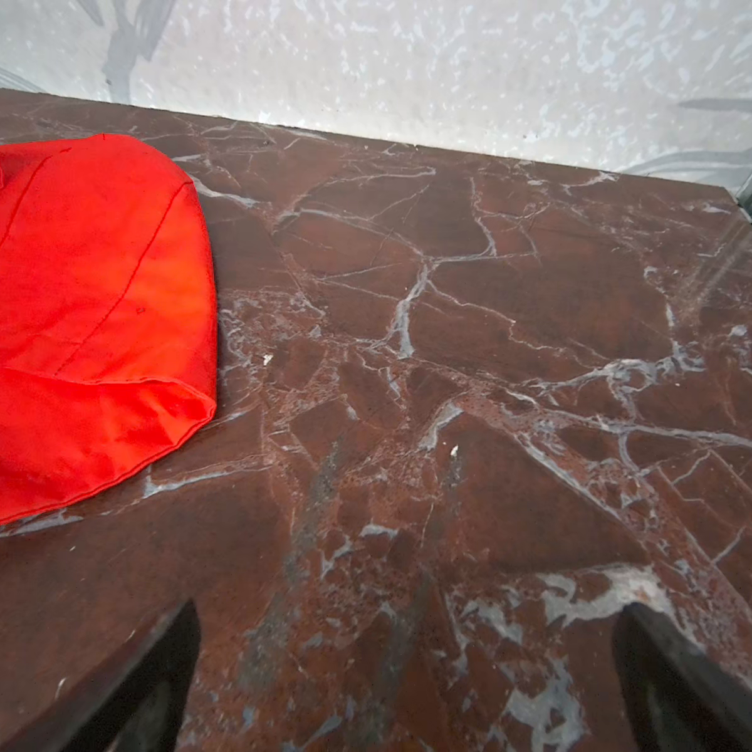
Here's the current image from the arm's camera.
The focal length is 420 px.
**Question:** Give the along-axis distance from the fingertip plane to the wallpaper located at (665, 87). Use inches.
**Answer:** 14.1

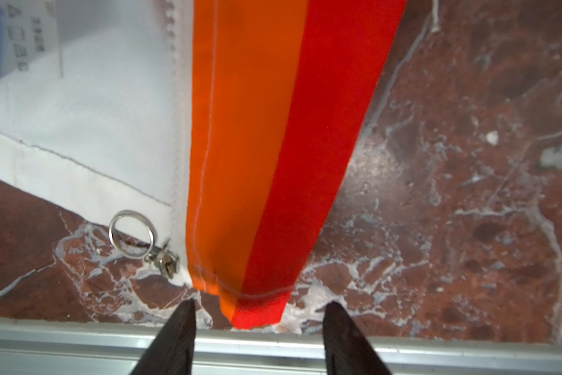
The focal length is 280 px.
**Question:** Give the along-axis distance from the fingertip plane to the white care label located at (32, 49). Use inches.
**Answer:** 1.6

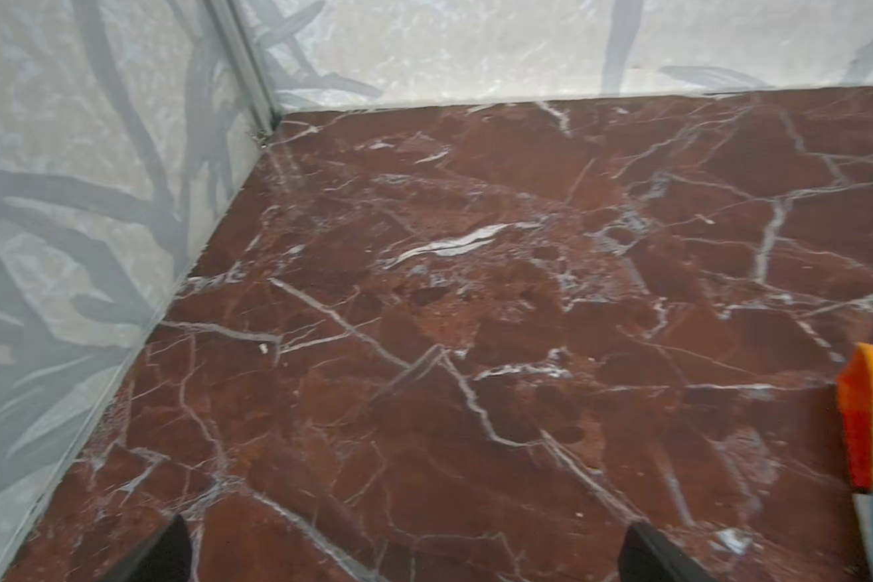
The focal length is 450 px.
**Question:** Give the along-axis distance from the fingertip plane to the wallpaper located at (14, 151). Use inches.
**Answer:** 10.0

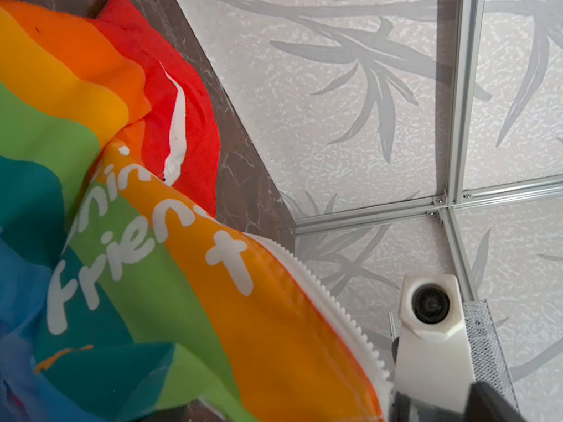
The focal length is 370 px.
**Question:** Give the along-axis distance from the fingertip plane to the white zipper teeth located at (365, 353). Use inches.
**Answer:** 0.8

